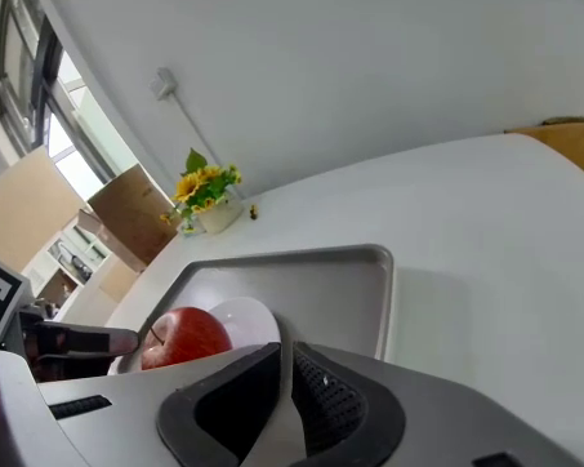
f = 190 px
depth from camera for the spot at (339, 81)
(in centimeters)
43 cm
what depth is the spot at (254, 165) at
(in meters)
0.66 m
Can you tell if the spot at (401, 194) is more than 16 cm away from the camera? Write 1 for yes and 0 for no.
1
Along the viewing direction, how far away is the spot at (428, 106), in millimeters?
398 mm
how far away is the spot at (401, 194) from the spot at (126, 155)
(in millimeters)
1759 mm
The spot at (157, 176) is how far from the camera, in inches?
31 in
